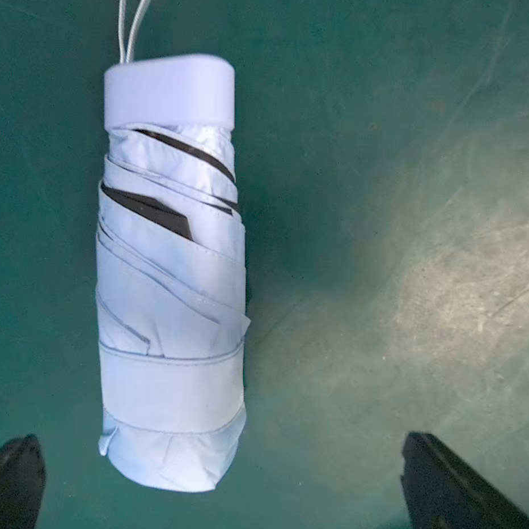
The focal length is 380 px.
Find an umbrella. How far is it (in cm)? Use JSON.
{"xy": [168, 237], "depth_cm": 13.2}
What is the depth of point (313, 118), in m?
0.151
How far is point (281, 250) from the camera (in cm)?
16.3
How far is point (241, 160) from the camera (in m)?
0.161
